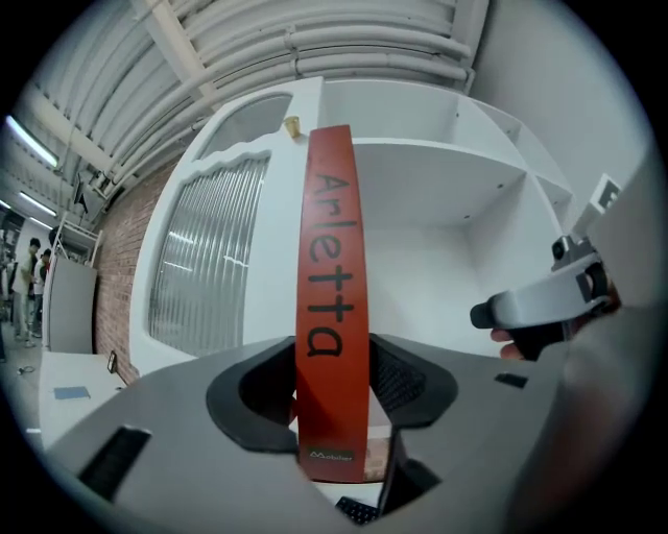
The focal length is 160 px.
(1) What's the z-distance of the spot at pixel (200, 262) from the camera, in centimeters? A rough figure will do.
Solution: Looks like 15 cm.
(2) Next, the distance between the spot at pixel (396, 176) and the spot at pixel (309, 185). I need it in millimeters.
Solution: Straight line: 203 mm.
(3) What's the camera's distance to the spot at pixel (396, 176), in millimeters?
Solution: The spot at pixel (396, 176) sits about 234 mm away.
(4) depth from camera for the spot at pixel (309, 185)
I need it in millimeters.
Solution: That's 101 mm.
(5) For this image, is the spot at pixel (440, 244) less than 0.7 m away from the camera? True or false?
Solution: true
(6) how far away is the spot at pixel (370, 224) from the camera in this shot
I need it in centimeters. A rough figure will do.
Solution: Somewhere near 39 cm.
